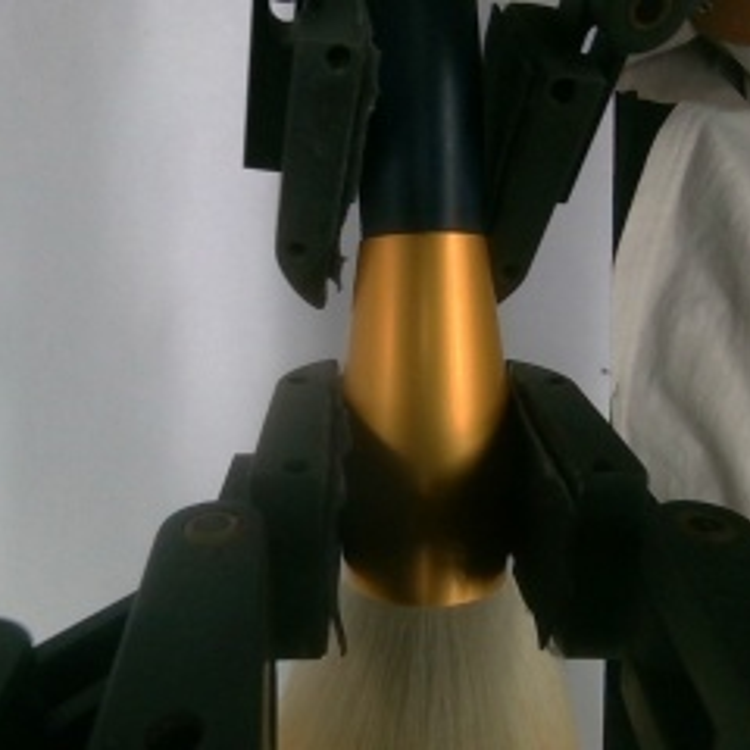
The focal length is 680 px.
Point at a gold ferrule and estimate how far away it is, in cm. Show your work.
Pixel: (423, 379)
Opposite edges: (424, 235), (424, 604)
Apparent size = 604 - 235 = 369 px
Physical size: about 4.1 cm
Depth = focal length * physical size / apparent size = 680 * 4.1 / 369 = 7.6 cm
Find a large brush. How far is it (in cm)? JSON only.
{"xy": [445, 679], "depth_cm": 7.3}
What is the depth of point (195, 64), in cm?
19.0
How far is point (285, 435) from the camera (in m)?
0.075
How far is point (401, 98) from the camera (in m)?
0.077
